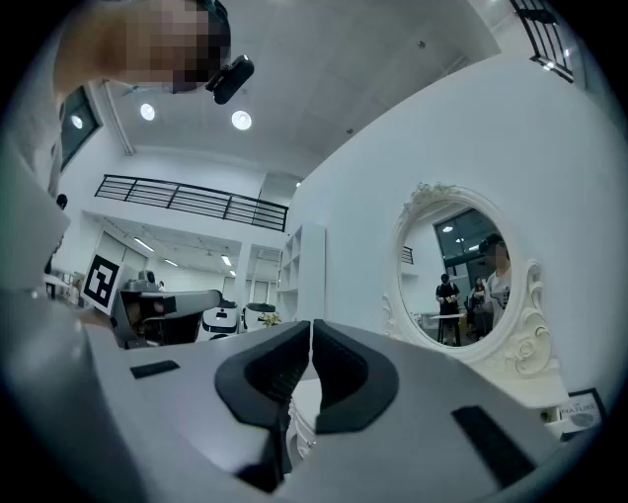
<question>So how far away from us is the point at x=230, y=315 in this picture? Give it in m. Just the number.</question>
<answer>1.985</answer>
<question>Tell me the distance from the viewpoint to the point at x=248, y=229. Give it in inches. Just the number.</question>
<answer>128.7</answer>
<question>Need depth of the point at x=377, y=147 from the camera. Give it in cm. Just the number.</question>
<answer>90.9</answer>
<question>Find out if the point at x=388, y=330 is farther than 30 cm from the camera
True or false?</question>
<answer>true</answer>
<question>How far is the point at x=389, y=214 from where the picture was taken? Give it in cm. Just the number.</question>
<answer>76.3</answer>
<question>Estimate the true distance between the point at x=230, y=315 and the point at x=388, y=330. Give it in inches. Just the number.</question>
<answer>86.3</answer>
